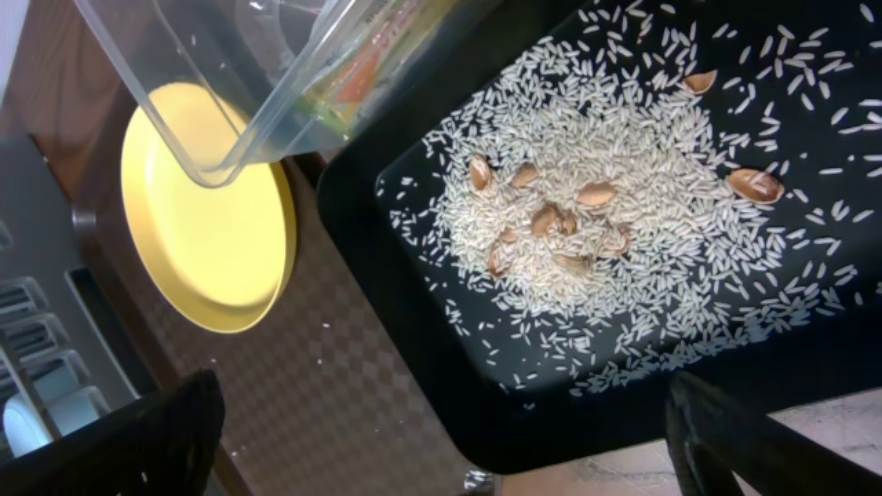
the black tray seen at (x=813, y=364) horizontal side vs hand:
right
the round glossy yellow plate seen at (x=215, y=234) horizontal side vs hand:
left
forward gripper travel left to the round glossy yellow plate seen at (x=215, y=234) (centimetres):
25
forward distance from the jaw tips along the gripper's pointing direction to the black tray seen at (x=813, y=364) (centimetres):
7
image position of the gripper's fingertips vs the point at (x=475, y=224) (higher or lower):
lower
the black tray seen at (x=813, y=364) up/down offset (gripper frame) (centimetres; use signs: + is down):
4
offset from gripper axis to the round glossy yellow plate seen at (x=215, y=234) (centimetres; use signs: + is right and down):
(-18, 7)
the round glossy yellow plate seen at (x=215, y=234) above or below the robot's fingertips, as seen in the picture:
above
